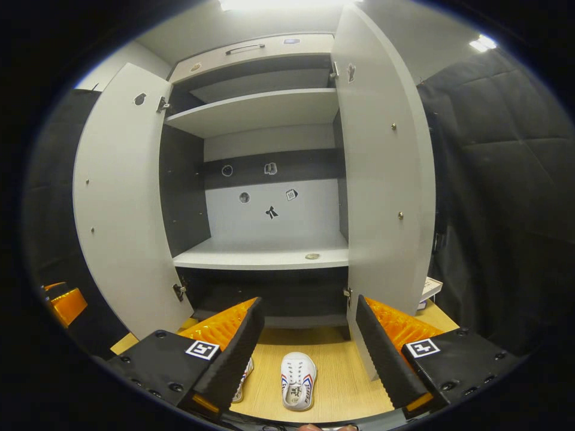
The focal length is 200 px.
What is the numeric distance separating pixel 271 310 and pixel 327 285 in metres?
0.206

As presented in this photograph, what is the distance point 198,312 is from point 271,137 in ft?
2.242

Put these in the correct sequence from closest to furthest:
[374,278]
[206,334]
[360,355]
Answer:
[206,334] < [374,278] < [360,355]

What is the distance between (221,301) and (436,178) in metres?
1.228

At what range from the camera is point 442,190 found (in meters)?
0.796

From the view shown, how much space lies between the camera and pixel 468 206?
1.977 ft

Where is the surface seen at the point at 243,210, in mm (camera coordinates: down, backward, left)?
(-21, -679, 160)

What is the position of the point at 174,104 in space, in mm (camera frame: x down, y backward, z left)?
(-404, -436, 379)

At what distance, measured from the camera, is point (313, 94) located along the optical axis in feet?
1.340

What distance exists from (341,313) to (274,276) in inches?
11.70

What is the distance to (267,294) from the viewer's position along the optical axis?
534 mm

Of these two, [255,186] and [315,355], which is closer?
[315,355]

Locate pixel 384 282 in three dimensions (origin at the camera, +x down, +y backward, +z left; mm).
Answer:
(85, -182, -107)

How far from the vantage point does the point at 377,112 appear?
169 mm

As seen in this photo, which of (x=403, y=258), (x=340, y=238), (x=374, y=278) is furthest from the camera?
(x=340, y=238)

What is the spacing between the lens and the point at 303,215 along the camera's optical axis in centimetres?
66.1

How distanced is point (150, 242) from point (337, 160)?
62.1 cm

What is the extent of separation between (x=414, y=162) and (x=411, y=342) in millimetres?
139

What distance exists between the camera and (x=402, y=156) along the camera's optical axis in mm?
134

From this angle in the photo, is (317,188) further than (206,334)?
Yes

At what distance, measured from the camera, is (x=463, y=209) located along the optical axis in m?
0.642

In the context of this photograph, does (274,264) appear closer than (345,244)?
Yes

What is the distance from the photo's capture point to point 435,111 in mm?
685
